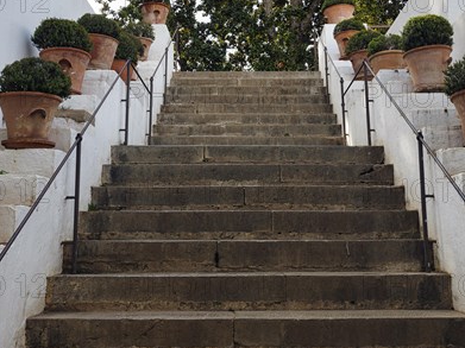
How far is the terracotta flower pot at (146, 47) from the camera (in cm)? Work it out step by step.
Edges: (144, 36), (145, 61)
Real size ≈ 38.3 cm
Size in pixels = sqrt((145 - 144)^2 + (61 - 36)^2) = 25 px
Focal length ≈ 540 px
Depth = focal length * real size / size in pixels = 540 * 38.3 / 25 = 827.3 cm
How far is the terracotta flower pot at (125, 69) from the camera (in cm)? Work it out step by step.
Edges: (111, 67), (134, 67)
Real size ≈ 27.6 cm
Size in pixels = 134 - 111 = 23 px
Depth = focal length * real size / size in pixels = 540 * 27.6 / 23 = 648.0 cm
